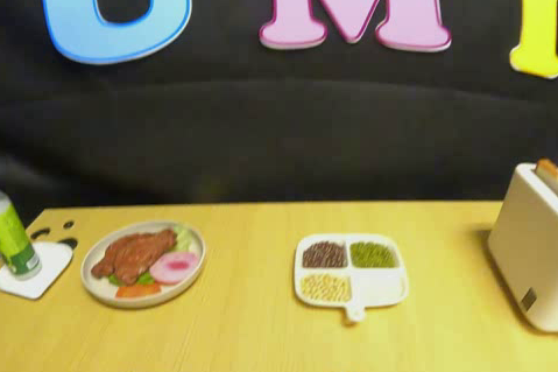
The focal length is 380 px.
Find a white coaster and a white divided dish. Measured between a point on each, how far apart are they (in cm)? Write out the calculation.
White coaster: pixel (56, 254), depth: about 65.5 cm
White divided dish: pixel (376, 283), depth: about 49.2 cm
Difference in the image plane: about 52.8 cm
Depth difference = 65.5 - 49.2 = 16.3 cm
Total distance = sqrt(difference in the image plane^2 + depth difference^2) = sqrt(52.8^2 + 16.3^2) = 55.3 cm
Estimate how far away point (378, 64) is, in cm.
58.8
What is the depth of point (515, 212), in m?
0.439
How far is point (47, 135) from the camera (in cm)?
72.1
